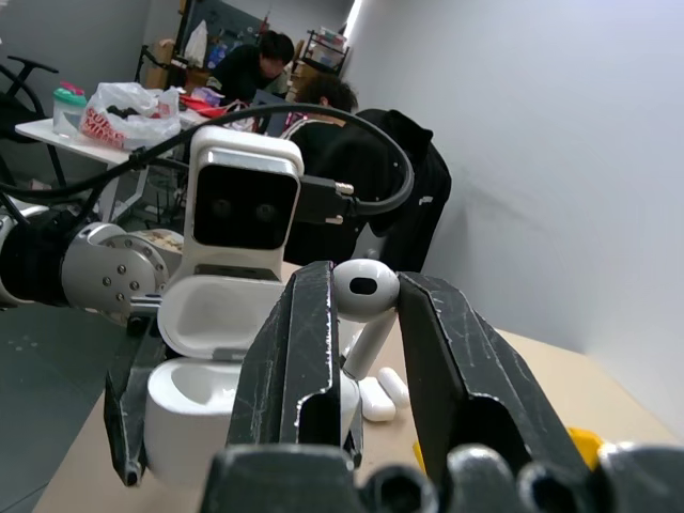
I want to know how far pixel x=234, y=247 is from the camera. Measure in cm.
About 17.0 cm from the camera.
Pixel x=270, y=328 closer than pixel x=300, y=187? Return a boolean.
True
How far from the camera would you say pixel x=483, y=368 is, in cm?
Approximately 6.3 cm.
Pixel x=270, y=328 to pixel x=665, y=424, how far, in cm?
I'd say 77.5 cm.
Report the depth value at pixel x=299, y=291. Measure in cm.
7.9 cm or so.
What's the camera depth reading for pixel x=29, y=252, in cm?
24.9 cm.
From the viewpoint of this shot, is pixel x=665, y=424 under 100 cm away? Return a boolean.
True
